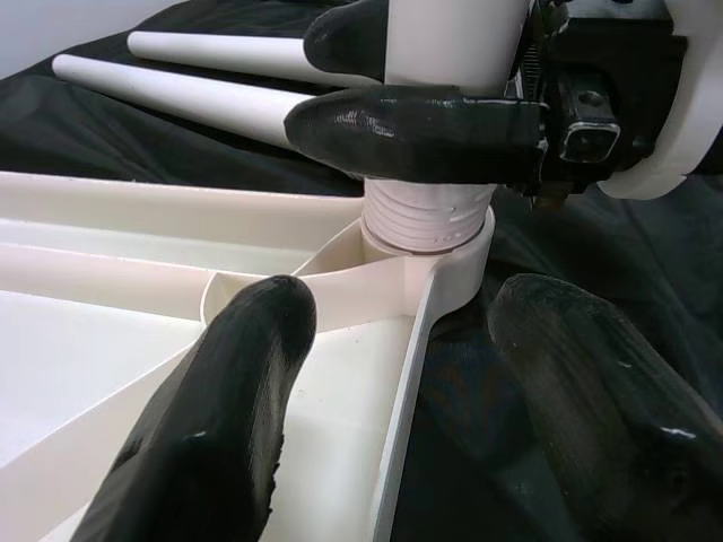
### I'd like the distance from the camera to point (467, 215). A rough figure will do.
7in.

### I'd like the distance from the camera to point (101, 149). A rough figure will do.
13in.

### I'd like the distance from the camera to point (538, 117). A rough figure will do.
5in.

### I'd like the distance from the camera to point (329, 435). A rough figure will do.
6in.

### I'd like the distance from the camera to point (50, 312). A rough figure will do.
8in.

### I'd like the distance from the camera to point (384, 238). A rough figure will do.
7in.

